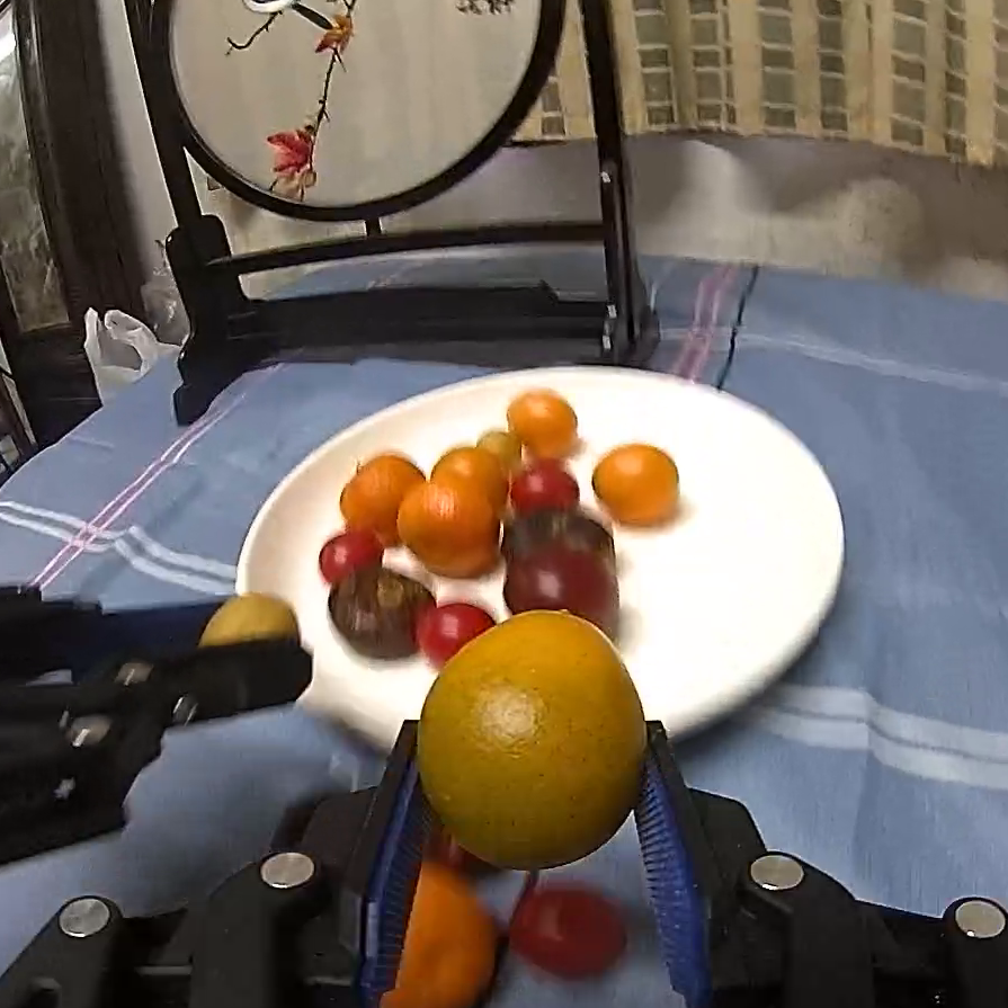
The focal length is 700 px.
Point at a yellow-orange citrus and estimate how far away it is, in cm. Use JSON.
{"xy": [532, 740], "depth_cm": 9.5}
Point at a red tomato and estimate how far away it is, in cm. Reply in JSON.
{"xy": [568, 931], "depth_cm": 15.9}
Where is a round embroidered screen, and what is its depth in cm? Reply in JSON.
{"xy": [363, 25], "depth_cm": 32.9}
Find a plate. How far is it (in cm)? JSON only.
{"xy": [757, 520], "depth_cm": 29.6}
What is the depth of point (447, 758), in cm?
9.8
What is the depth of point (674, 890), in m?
0.082
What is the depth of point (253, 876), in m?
0.075
